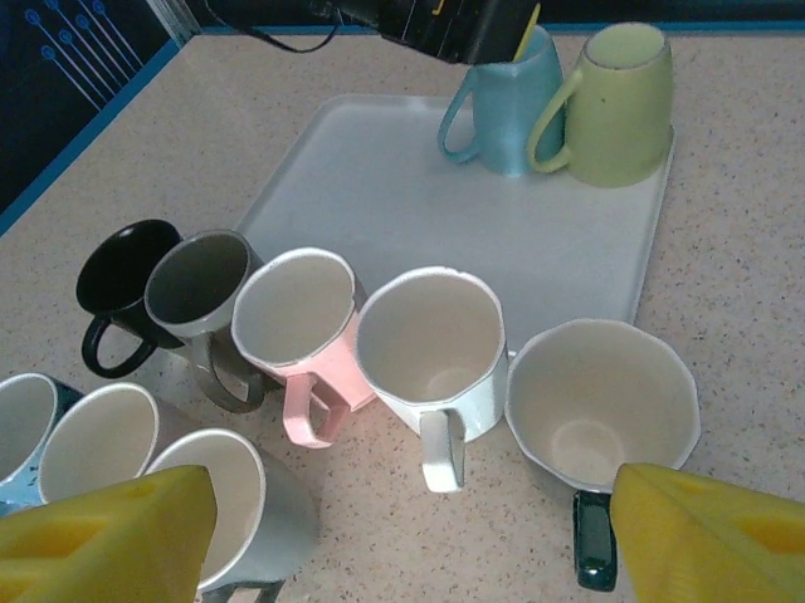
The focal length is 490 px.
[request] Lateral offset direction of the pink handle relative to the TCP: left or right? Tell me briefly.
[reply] Left, I think.
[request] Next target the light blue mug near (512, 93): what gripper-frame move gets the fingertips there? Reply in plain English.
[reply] 3.2 in right, 2.1 in up and 13.9 in forward in the gripper frame.
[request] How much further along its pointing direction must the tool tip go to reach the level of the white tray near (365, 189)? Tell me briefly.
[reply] About 16.9 in along the axis.
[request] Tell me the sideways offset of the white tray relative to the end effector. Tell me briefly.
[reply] About 1.7 in left.
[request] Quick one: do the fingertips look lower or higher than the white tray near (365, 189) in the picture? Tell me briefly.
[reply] The fingertips are lower in the picture.
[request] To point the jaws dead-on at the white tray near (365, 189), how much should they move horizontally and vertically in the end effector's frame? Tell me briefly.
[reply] Go 1.7 in left and 1.6 in down.
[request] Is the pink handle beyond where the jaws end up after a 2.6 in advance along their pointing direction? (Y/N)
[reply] Y
